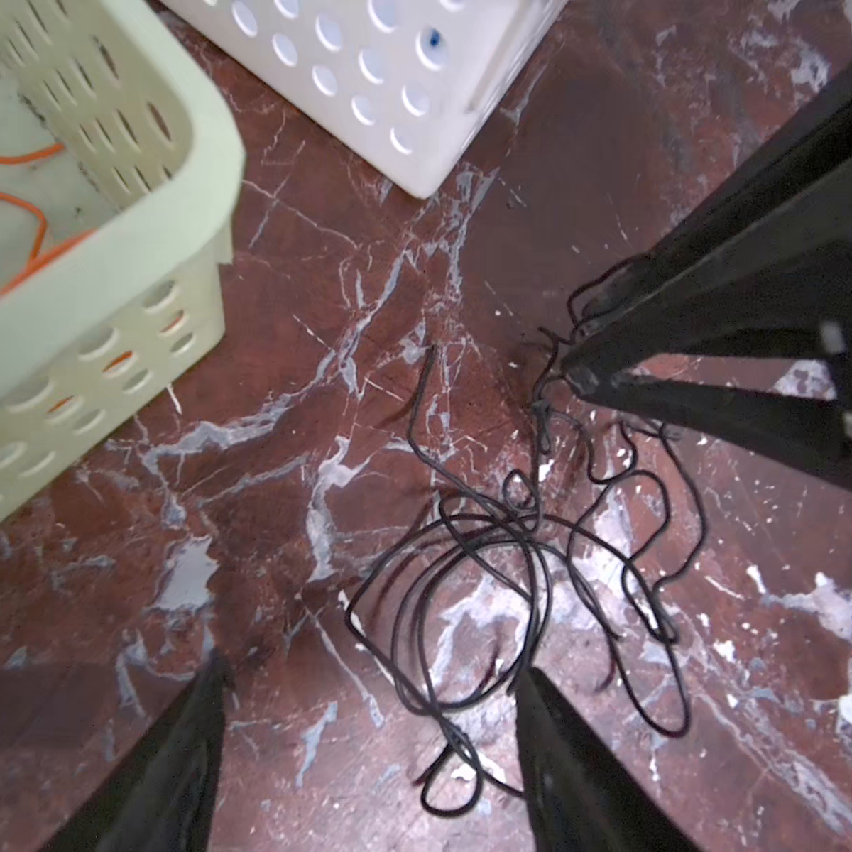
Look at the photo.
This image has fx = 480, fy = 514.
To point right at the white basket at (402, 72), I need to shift 11 mm to the right and 109 mm up.
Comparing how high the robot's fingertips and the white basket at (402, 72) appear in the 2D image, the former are lower.
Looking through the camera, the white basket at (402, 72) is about 131 mm away.
